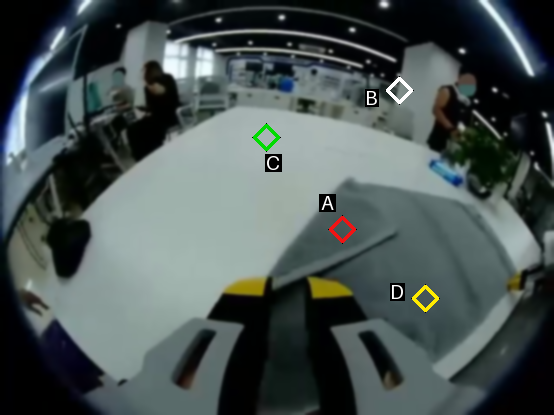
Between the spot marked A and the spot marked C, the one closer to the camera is the spot marked A.
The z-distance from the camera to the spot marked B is 284 centimetres.
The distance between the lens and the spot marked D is 15 centimetres.
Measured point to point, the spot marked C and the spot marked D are 54 centimetres apart.
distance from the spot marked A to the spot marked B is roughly 431 centimetres
